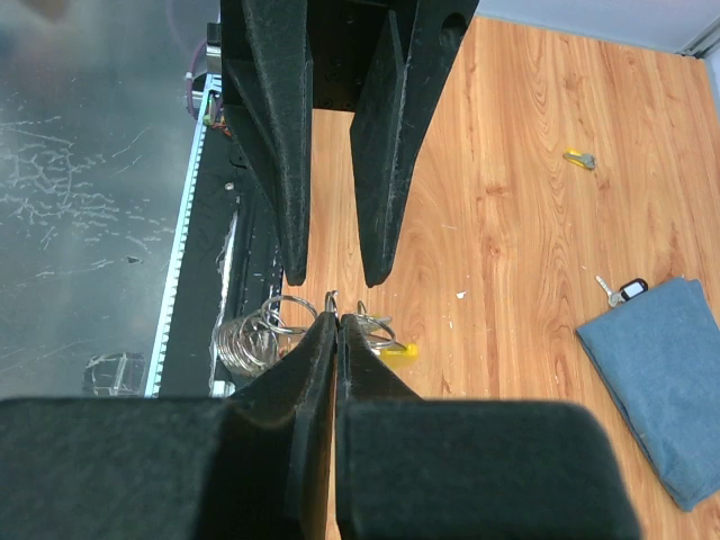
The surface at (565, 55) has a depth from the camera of 72.9 centimeters.
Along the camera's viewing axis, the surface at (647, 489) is 52.9 centimeters out.
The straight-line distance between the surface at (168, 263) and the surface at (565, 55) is 70.6 centimeters.
